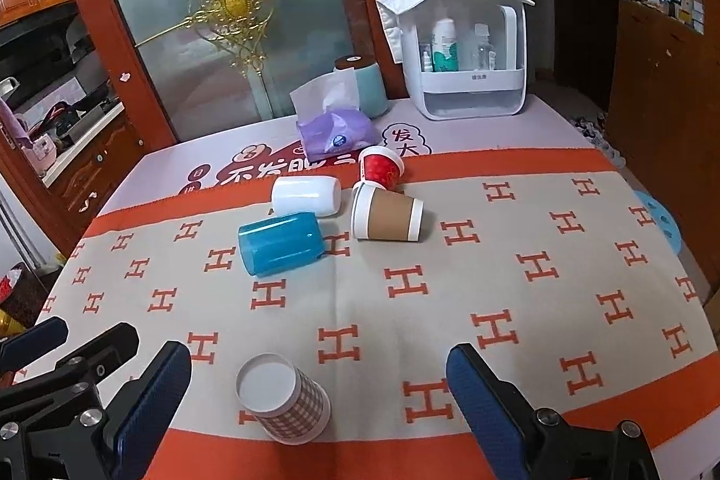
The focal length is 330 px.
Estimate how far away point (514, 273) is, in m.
0.369
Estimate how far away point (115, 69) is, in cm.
70.5
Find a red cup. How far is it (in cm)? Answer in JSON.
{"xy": [380, 166], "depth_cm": 47.2}
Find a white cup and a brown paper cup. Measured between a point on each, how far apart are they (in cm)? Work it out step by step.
White cup: at (296, 193), depth ≈ 48.5 cm
Brown paper cup: at (384, 215), depth ≈ 41.3 cm
Gap in the image plane ≈ 12.2 cm
Depth gap = 48.5 − 41.3 = 7.2 cm
Straight-line distance = √(gap in the image plane² + depth gap²) = √(12.2² + 7.2²) = 14.2 cm
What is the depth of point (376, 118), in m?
0.711
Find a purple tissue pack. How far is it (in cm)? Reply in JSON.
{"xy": [338, 132], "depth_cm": 60.0}
